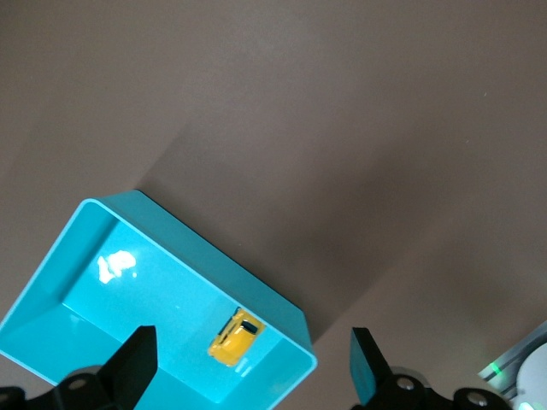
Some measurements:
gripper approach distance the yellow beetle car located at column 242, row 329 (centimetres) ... 27
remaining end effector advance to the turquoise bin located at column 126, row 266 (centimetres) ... 31
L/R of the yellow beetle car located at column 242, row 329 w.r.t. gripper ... left
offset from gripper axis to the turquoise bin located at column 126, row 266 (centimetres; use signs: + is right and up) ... -21, -5
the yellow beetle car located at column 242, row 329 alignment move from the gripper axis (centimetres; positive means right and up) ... -4, -13
